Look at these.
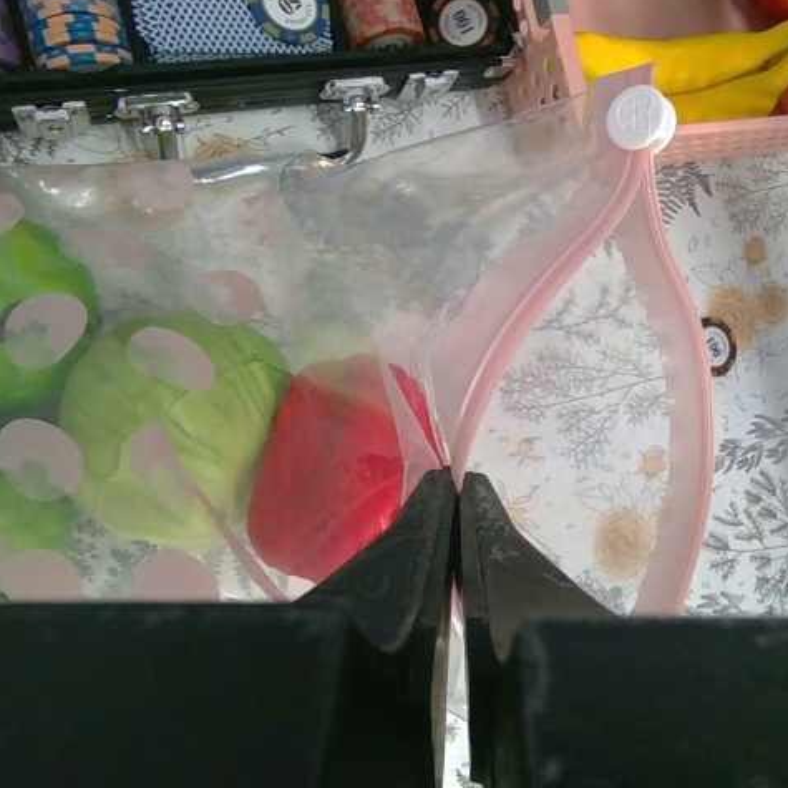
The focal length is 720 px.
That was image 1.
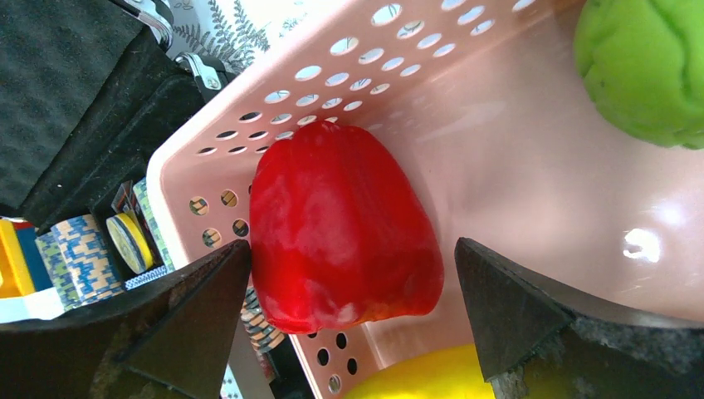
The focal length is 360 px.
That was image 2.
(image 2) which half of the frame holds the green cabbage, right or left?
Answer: right
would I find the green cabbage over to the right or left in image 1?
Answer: left
